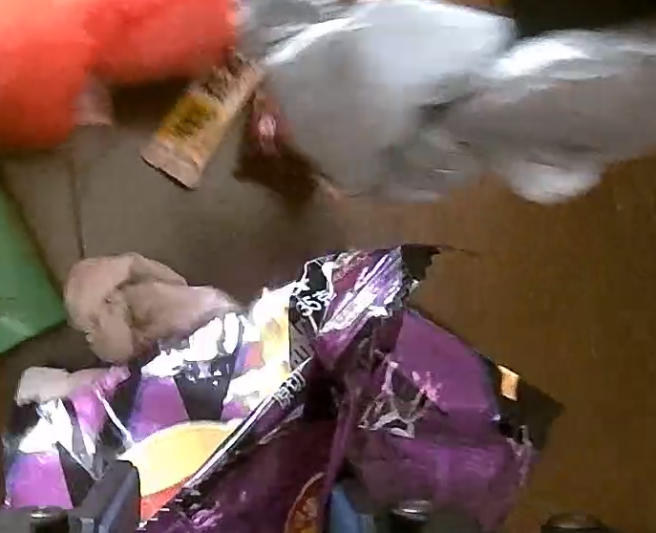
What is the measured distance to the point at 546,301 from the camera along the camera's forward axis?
1.269 feet

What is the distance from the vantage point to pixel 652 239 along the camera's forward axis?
40.6cm

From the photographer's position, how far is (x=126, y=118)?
0.338 metres

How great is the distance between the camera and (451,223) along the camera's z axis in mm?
381

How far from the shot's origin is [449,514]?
102 millimetres

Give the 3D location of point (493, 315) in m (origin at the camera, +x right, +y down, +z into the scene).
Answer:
(0.089, 0.026, 0.380)

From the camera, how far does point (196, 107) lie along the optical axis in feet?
1.127

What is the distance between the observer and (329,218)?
361 mm

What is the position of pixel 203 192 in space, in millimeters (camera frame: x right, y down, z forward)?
(-60, -37, 347)

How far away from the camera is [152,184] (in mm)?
342

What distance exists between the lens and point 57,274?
1.083 ft

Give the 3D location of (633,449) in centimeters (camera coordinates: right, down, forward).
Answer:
(18.5, 10.4, 38.9)
